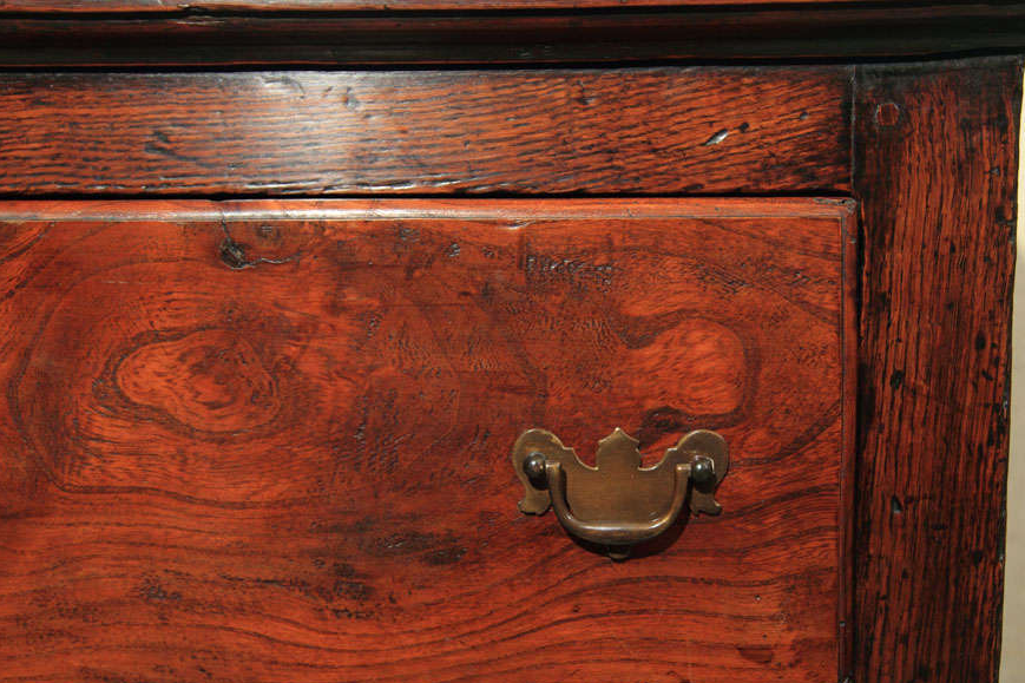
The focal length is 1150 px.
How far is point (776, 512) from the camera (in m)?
0.474
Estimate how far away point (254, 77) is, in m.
0.469
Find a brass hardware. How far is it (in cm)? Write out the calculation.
Location: (618, 486)
Endpoints: (524, 486), (724, 475)
Apparent size = √((724 - 524)² + (486 - 475)²) = 200 px
Physical size ≈ 8.2 cm
Distance from the camera = focal length · physical size / apparent size = 1150 · 8.2 / 200 = 47.1 cm
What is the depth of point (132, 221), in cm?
46.4
